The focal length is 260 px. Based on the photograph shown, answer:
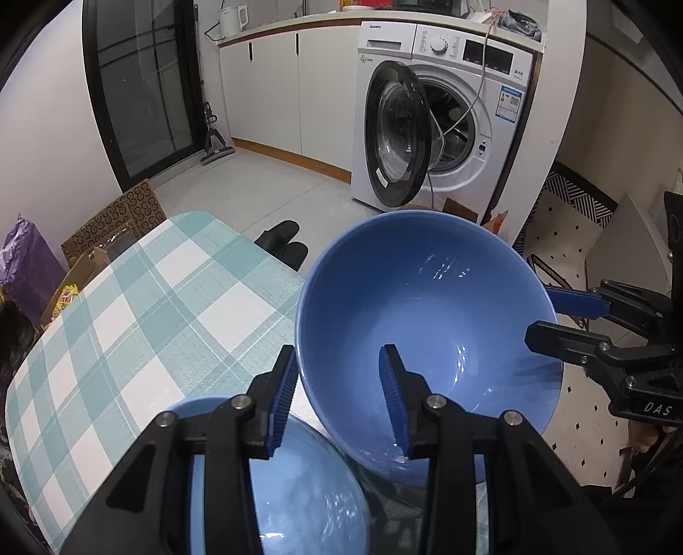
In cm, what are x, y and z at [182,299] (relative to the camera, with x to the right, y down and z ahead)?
(-21.5, 2.2, 31.2)

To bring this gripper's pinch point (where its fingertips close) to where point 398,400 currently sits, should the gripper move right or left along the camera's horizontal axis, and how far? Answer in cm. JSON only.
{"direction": "right", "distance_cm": 2.1}

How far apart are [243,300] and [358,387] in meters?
0.208

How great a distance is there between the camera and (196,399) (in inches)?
5.60

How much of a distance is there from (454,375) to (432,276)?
80mm

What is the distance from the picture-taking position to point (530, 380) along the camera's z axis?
13.4cm

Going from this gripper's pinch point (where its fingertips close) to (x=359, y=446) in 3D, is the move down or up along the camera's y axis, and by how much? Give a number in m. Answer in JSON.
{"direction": "down", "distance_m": 0.040}

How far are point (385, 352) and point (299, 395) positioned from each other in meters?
0.166

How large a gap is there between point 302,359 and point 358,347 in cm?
6.9

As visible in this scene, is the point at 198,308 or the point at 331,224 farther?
the point at 331,224

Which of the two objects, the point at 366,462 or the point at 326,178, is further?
the point at 326,178

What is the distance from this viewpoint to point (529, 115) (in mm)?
520

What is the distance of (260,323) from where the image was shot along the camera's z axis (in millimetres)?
295

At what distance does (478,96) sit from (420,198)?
19.05 inches

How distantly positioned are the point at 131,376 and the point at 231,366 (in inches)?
5.77

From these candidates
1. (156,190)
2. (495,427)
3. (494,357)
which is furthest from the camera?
(156,190)

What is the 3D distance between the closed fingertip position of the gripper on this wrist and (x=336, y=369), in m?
0.029

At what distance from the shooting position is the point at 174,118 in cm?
123.6

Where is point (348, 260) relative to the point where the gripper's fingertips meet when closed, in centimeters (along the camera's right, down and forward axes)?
(0.6, -4.9, 3.5)

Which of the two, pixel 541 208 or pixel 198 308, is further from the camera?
pixel 541 208

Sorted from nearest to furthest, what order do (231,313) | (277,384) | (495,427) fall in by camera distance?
(495,427)
(277,384)
(231,313)

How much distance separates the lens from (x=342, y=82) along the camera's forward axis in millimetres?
905

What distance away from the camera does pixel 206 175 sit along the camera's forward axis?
4.749ft

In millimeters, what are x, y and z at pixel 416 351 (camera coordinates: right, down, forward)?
(59, 52, 191)

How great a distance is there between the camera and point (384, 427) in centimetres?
14.6

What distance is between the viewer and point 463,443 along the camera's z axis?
0.190 feet

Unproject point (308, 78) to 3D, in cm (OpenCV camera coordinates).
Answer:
(-14.9, -99.0, 97.5)
